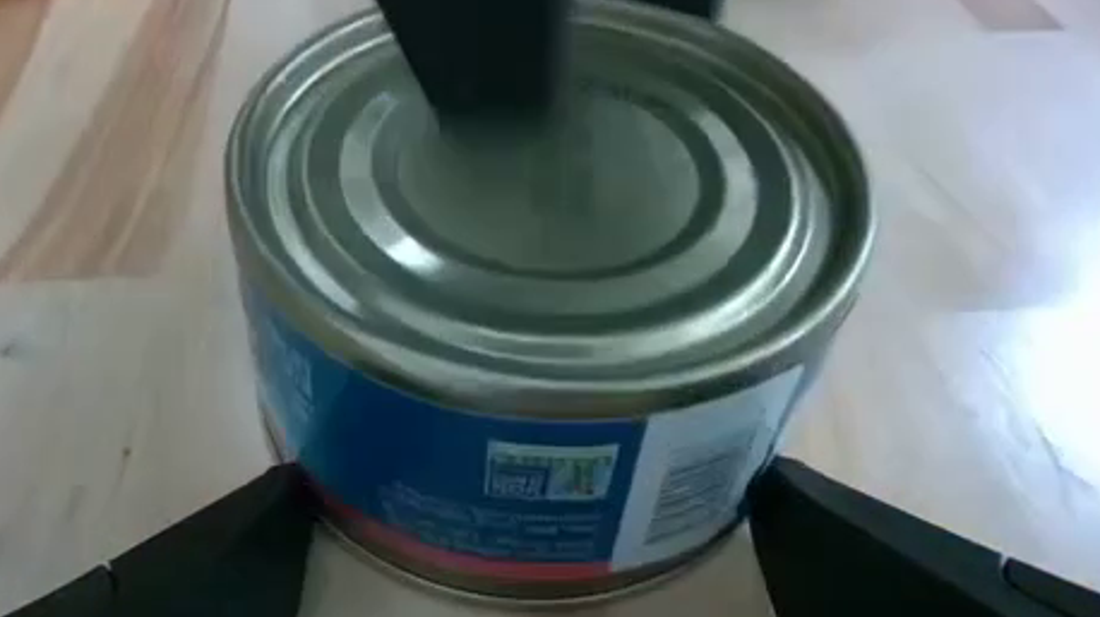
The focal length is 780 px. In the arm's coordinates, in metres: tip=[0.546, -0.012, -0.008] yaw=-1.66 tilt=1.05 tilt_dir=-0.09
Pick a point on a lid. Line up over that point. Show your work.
Lid: at (587, 267)
Where the gripper would land: (550, 506)
Gap right in the image ≈ 0.001 m
Gap up in the image ≈ 0.000 m
Image right, in the arm's axes = (cos(yaw), sin(yaw)) = (cos(-1.66), sin(-1.66)) = (-0.089, -0.996)
Image up, in the arm's axes = (-sin(yaw), cos(yaw)) = (0.996, -0.089)
Move = gap right · image right + gap up · image up = 0.001 · (-0.089, -0.996) + 0.000 · (0.996, -0.089) = (0.000, -0.001) m
New position = tip + move = (0.546, -0.012) + (0.000, -0.001) = (0.546, -0.013) m
Distance to move = √(0.000² + (-0.001)²) = 0.001 m
Lined up before the move (within 0.02 m)? 0.001 < 0.02, so yes
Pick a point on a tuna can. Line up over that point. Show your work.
Tuna can: at (551, 298)
Where the gripper would land: (550, 506)
Gap right in the image ≈ -0.003 m
Gap up in the image ≈ -0.004 m
Image right, in the arm's axes = (cos(yaw), sin(yaw)) = (cos(-1.66), sin(-1.66)) = (-0.089, -0.996)
Image up, in the arm's axes = (-sin(yaw), cos(yaw)) = (0.996, -0.089)
Move = gap right · image right + gap up · image up = -0.003 · (-0.089, -0.996) + (-0.004) · (0.996, -0.089) = (-0.004, 0.003) m
New position = tip + move = (0.546, -0.012) + (-0.004, 0.003) = (0.542, -0.009) m
Distance to move = √((-0.004)² + 0.003²) = 0.005 m
Lined up before the move (within 0.02 m)? 0.005 < 0.02, so yes
